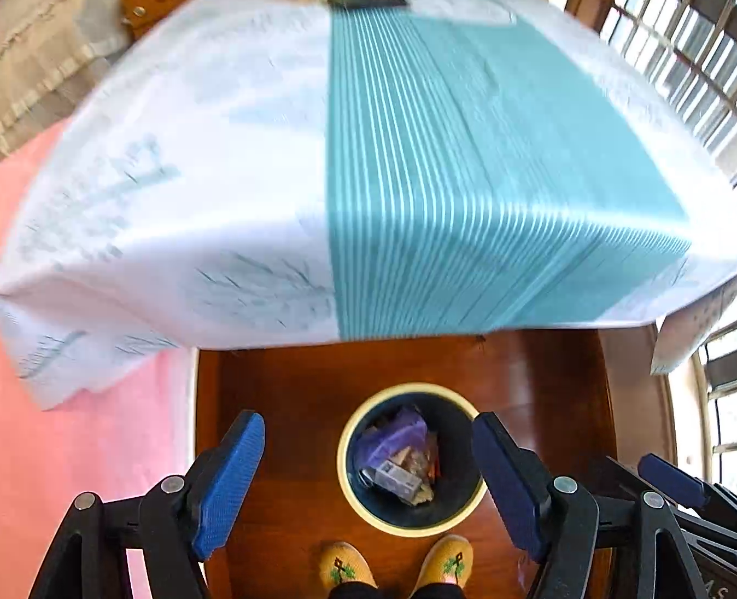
What depth does the camera see the spot at (364,111) at? Roughly is fine. Reply in plain English. -> I'd say 15 centimetres.
What's the extra depth of the spot at (640,422) beyond the spot at (85,353)? Roughly is fine. Reply in plain English. -> That's about 35 centimetres.
Tell me the distance between the camera and the spot at (298,220). Roughly is fine. Reply in plain English. -> Roughly 13 centimetres from the viewpoint.
